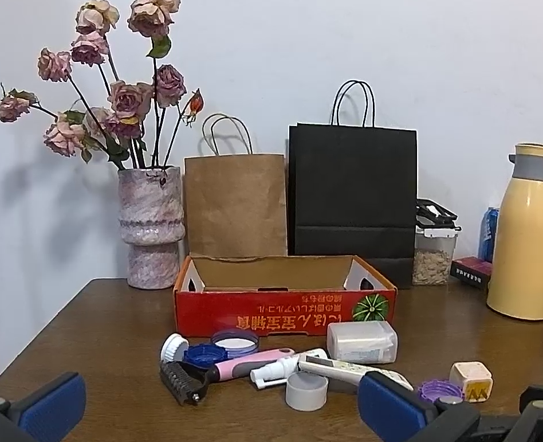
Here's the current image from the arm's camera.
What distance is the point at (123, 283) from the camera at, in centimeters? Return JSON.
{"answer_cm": 86.4}
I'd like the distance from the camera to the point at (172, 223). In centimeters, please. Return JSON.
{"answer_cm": 82.9}
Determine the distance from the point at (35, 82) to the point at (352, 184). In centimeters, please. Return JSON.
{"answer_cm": 74.6}
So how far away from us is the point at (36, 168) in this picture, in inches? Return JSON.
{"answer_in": 34.8}
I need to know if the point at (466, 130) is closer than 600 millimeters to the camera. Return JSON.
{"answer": false}
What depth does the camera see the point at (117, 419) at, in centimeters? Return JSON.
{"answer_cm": 38.9}
